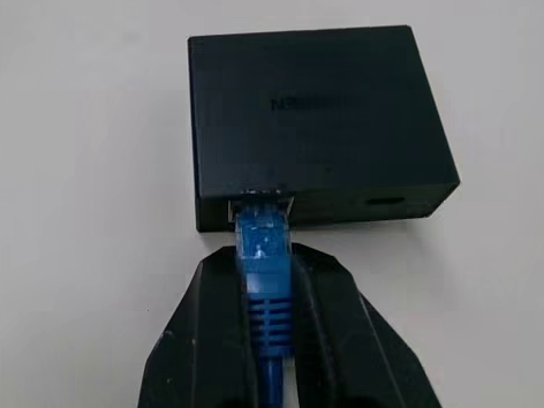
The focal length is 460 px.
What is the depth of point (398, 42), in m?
0.10
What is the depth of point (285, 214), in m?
0.09
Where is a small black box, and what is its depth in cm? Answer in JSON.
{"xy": [318, 121], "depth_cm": 9.4}
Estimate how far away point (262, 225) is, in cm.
8.7
